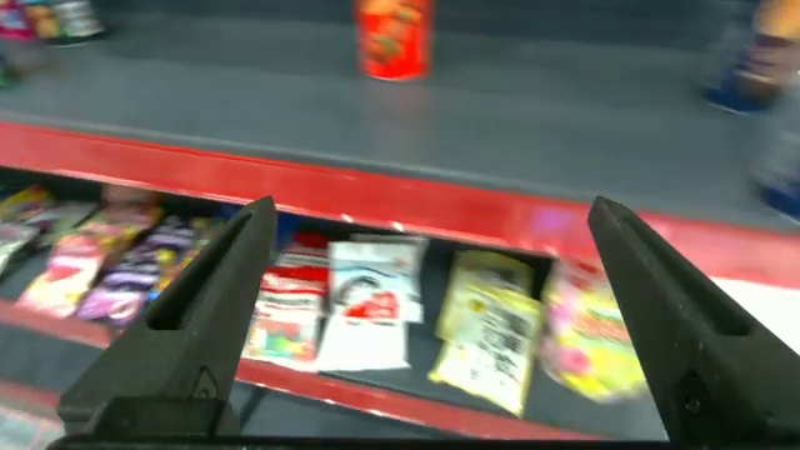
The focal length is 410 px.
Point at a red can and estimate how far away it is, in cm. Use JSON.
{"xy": [394, 36], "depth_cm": 39.2}
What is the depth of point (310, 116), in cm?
37.0
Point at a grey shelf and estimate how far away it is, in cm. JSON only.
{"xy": [413, 188], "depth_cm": 30.1}
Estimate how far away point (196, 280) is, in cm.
9.1
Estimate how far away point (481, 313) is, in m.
0.679
